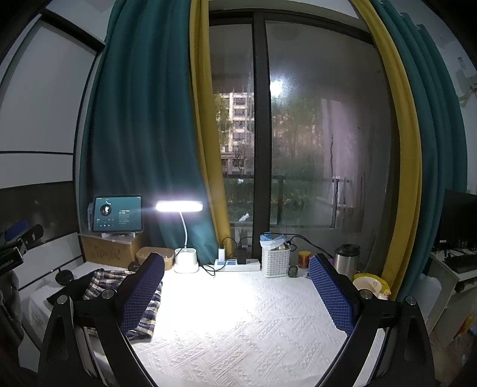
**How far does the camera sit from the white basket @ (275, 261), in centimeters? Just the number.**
60.1

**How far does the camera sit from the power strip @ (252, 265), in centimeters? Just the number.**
68.0

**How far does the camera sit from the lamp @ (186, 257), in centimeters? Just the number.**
68.2

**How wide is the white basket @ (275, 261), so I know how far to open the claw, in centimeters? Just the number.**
9.6

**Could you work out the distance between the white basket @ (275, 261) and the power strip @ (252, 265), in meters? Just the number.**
0.114

